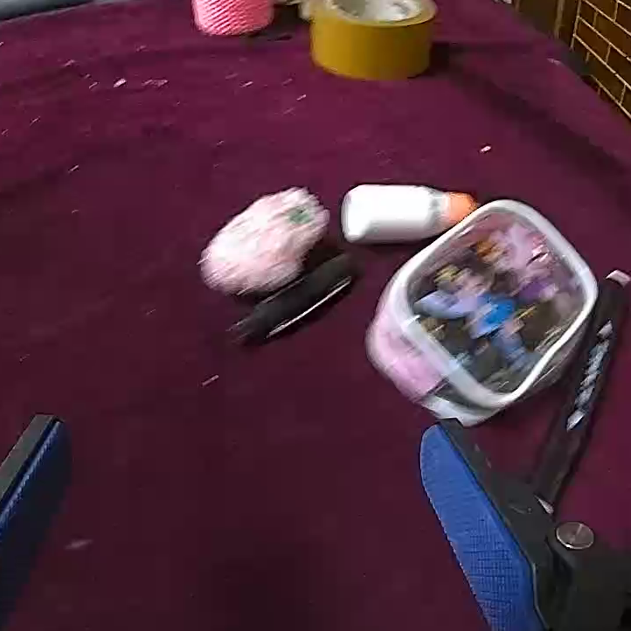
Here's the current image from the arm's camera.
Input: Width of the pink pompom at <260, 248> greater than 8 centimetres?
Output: Nope.
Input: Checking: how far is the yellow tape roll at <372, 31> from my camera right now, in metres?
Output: Approx. 0.38 metres.
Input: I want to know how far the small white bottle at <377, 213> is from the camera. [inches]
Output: Approx. 10 inches.
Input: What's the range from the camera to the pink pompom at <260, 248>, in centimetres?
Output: Approx. 23 centimetres.
